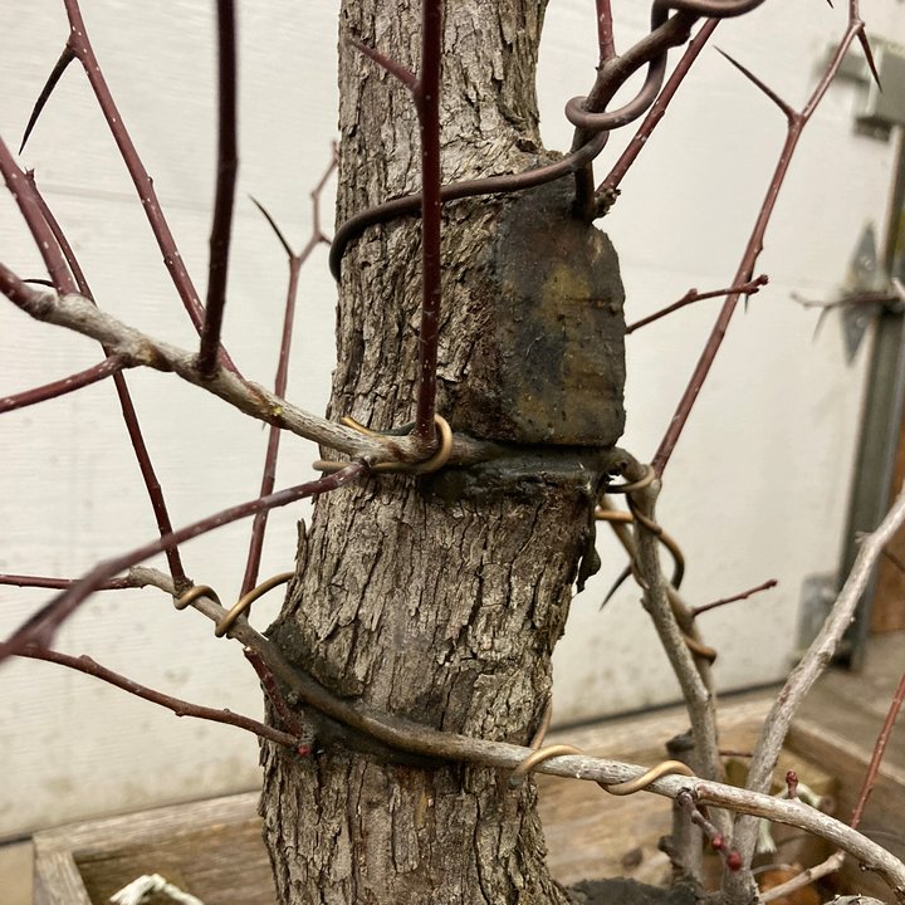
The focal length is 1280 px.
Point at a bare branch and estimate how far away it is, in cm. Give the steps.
Pixel: (160, 695)
Edges: (27, 647), (296, 743)
Span in the image = √((296 - 27)² + (743 - 647)²) = 286 px
Physical span ≈ 6.9 cm
Depth = focal length · physical span / span in the image = 1280 · 6.9 / 286 = 30.9 cm
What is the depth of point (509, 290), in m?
0.304
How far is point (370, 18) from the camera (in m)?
0.331
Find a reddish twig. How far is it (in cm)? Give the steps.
Pixel: (283, 370)
Edges: (245, 592), (332, 155)
Span in the image = √((332 - 245)² + (592 - 155)²) = 446 px
Physical span ≈ 13.6 cm
Depth = focal length · physical span / span in the image = 1280 · 13.6 / 446 = 39.0 cm
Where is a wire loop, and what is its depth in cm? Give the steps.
Pixel: (397, 465)
Edges: (314, 463), (451, 448)
Span in the image = √((451 - 314)² + (463 - 448)²) = 138 px
Physical span ≈ 3.1 cm
Depth = focal length · physical span / span in the image = 1280 · 3.1 / 138 = 28.8 cm
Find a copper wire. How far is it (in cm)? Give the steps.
Pixel: (249, 601)
Edges: (214, 631), (293, 572)
Span in the image = √((293 - 214)² + (631 - 572)²) = 99 px
Physical span ≈ 2.4 cm
Depth = focal length · physical span / span in the image = 1280 · 2.4 / 99 = 31.0 cm
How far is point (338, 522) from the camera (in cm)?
33.1
